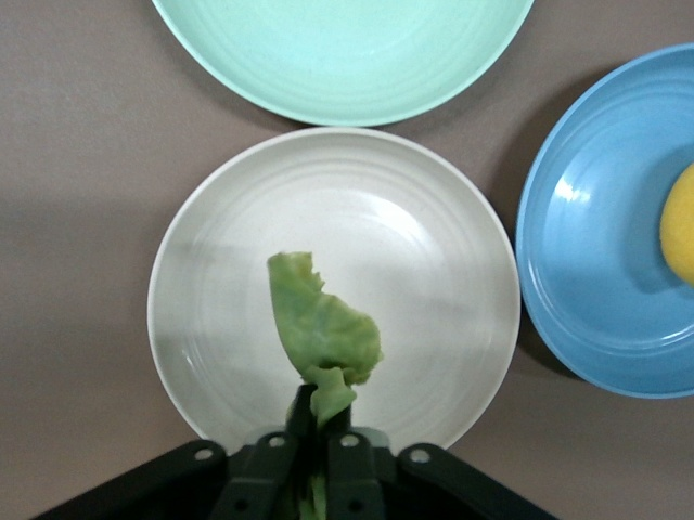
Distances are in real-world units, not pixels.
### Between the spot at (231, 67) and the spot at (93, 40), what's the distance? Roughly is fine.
8 centimetres.

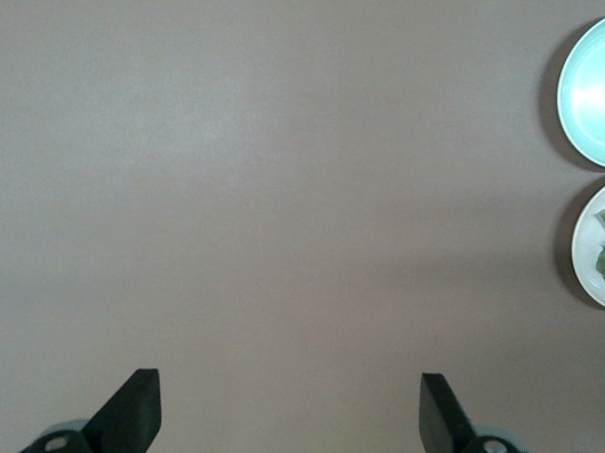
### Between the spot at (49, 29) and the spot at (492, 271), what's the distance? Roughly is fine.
68 centimetres.

